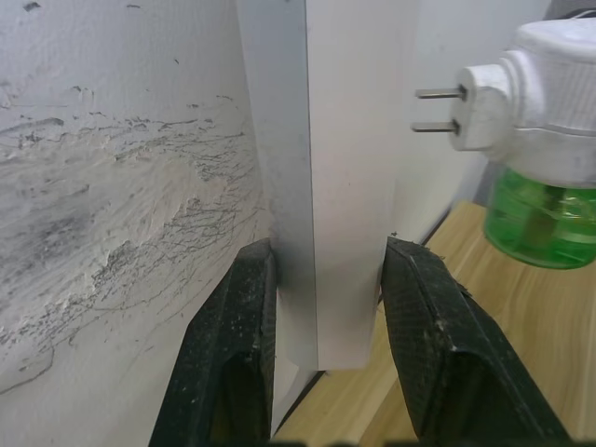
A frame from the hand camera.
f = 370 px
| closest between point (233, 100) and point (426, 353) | point (426, 353) |
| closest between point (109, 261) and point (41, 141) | point (41, 141) |
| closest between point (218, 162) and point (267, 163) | point (267, 163) |
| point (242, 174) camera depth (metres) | 0.13 |
